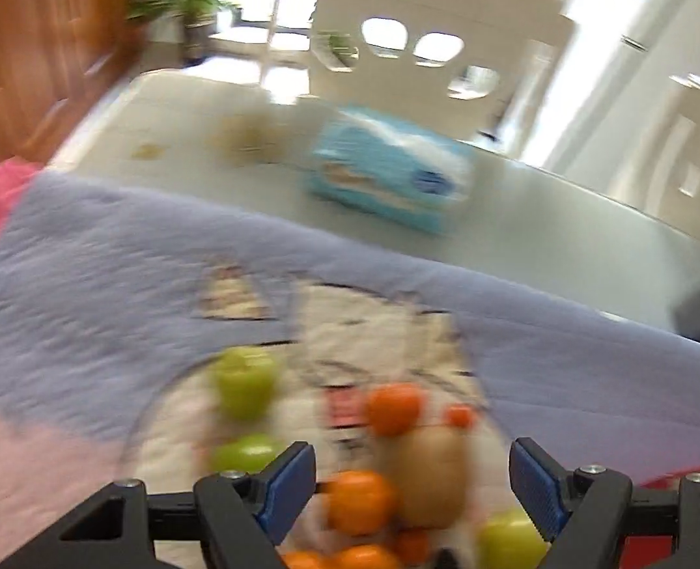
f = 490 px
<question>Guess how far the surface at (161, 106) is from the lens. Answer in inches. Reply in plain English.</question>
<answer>The camera sees the surface at (161, 106) at a depth of 18.9 inches.</answer>
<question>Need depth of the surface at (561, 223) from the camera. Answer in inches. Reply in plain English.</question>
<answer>From the lens, the surface at (561, 223) is about 19.0 inches away.</answer>
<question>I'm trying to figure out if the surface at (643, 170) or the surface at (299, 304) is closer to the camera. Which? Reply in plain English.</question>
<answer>Looking at the surface at (643, 170) and the surface at (299, 304), the camera sits closer to the surface at (299, 304).</answer>
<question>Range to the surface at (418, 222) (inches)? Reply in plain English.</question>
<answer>From where the picture was taken, the surface at (418, 222) is about 16.9 inches away.</answer>
